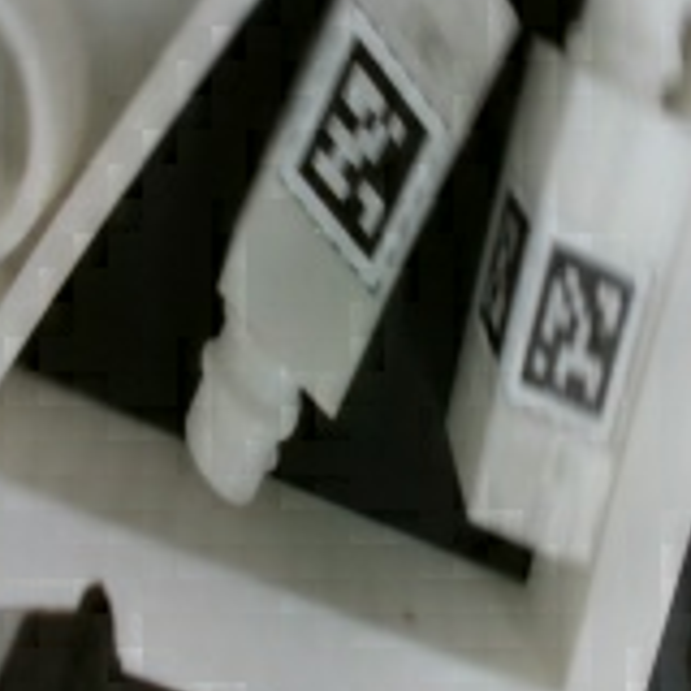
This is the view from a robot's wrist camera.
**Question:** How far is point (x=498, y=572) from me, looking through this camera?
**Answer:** The estimated depth of point (x=498, y=572) from the camera is 193 millimetres.

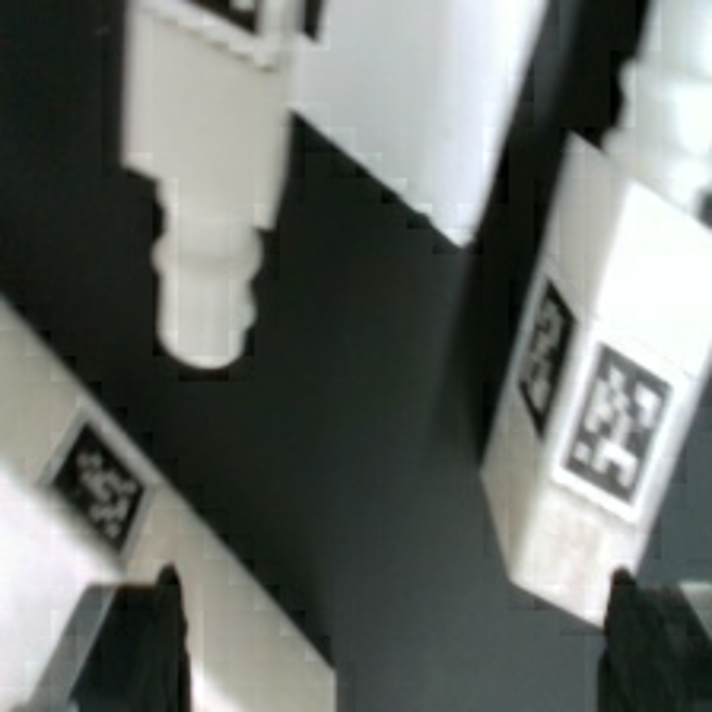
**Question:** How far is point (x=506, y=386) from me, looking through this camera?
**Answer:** The estimated depth of point (x=506, y=386) from the camera is 153 millimetres.

